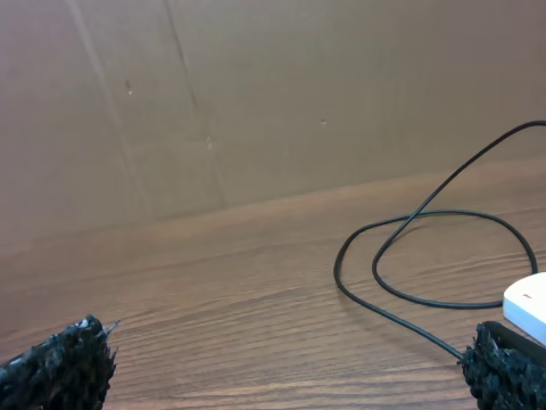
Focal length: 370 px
Is it more than 260 mm from the camera to the plain brown cardboard wall @ <276, 92>? Return a boolean.
true
The spot at pixel <10, 239> — depth? (in millimeters) Tell me briefly.
Looks like 735 mm.
Say the depth of the spot at pixel <423, 23>. (in millimeters) Tell me briefly.
It's roughly 516 mm from the lens.
How far off is the spot at pixel <505, 334> from the plain brown cardboard wall @ <276, 92>? (in millimeters) Tell me briefly.
Around 541 mm, point to point.
is the spot at pixel <264, 160> closer than 1000 mm to the camera
Return a boolean.
true
Can you tell me whether the spot at pixel <362, 277> or the spot at pixel <505, 334> is closer to the camera? Tell me briefly.
I'd say the spot at pixel <505, 334>.
Between the spot at pixel <10, 239> and the spot at pixel <266, 96>, what's the distance? (in millimeters) Tell me briefly.
roughly 567 mm
